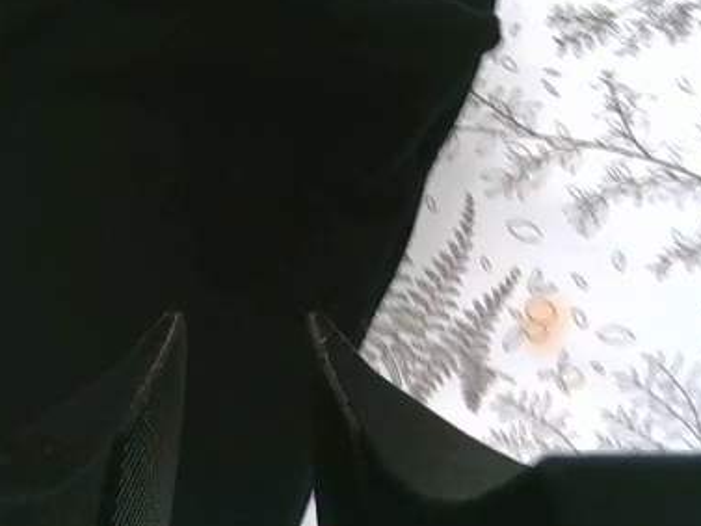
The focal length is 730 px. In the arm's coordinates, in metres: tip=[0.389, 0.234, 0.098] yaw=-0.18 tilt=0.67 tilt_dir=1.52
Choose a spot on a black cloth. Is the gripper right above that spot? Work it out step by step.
Black cloth: at (15, 88)
Going straight down, the gripper lands at: (272, 248)
Offset right in the image ~ -0.076 m
Offset up in the image ~ 0.047 m
Image right, in the arm's axes = (cos(yaw), sin(yaw)) = (cos(-0.18), sin(-0.18)) = (0.984, -0.179)
Image up, in the arm's axes = (-sin(yaw), cos(yaw)) = (0.179, 0.984)
Move = offset right * image right + offset up * image up = -0.076 * (0.984, -0.179) + 0.047 * (0.179, 0.984) = (-0.066, 0.060) m
Goal = tip + move = (0.389, 0.234) + (-0.066, 0.060) = (0.323, 0.294) m
Distance to move = sqrt((-0.066)**2 + 0.060**2) = 0.089 m
Lined up (within 0.02 m)? 0.089 >= 0.02, so no
